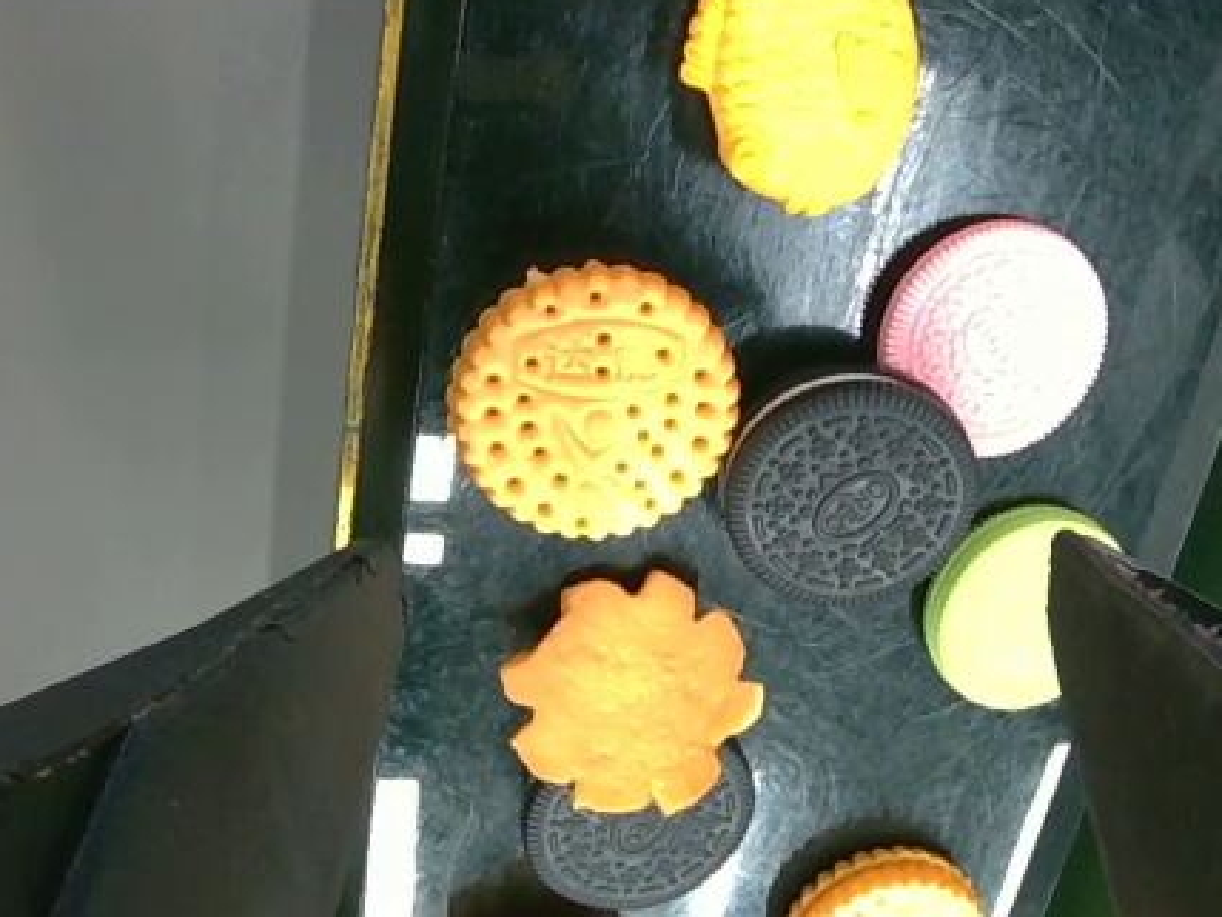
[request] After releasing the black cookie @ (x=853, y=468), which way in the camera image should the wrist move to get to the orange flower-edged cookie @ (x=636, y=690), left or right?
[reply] left
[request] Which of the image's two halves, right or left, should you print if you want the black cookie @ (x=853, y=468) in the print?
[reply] right
